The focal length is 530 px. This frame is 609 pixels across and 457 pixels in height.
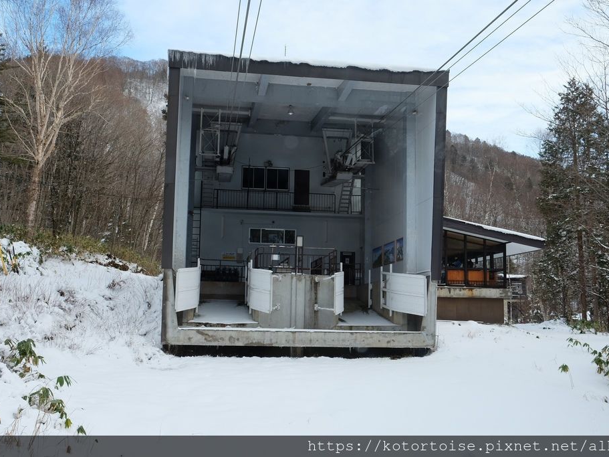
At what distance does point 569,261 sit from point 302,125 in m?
18.2

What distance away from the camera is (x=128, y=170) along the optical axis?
30.7 meters

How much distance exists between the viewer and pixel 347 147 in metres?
19.2

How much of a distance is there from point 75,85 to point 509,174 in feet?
178

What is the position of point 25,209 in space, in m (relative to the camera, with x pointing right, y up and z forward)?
(-11.60, 0.81, 22.08)

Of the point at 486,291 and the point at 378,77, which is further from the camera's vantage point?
the point at 486,291

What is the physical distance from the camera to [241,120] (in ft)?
64.3

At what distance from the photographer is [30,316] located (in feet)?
38.8

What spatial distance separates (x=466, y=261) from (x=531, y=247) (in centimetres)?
307

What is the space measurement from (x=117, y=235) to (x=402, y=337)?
2092 centimetres

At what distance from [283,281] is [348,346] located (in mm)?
2417

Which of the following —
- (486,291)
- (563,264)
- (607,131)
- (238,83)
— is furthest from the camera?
(563,264)

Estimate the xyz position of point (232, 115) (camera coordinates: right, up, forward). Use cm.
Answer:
(-252, 394, 1861)

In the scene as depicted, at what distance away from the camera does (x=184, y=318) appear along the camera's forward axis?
13.6 meters

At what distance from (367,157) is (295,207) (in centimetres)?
411

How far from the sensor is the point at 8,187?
23.2 metres

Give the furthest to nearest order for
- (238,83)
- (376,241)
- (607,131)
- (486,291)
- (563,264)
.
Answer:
(563,264)
(486,291)
(376,241)
(238,83)
(607,131)

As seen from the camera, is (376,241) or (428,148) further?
(376,241)

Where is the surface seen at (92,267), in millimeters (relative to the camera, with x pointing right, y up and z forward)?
(-7162, -1333, 17982)

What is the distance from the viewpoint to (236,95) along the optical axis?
1522cm

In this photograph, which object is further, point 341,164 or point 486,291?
point 486,291

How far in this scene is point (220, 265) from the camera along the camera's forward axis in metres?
20.8

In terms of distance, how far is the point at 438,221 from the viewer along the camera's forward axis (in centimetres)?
1376
